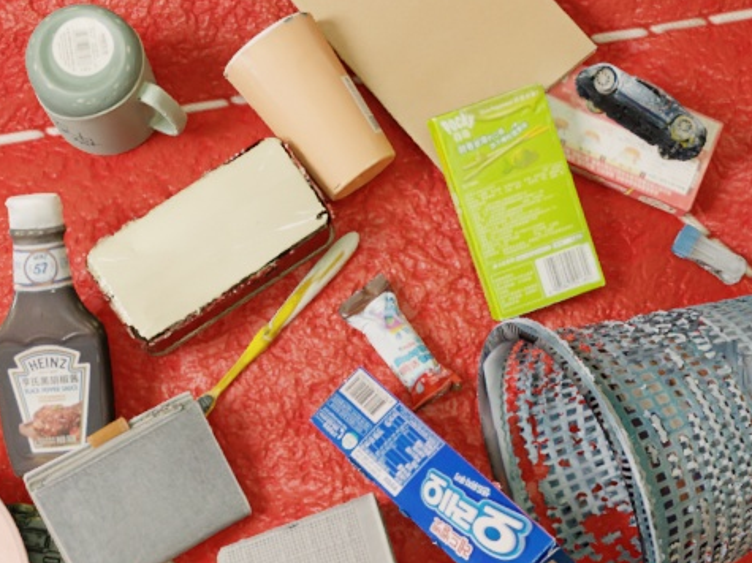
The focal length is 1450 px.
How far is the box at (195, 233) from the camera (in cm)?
103.7
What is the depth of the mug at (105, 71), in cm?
103.9
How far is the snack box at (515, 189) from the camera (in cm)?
105.5
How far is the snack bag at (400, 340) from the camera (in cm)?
105.5
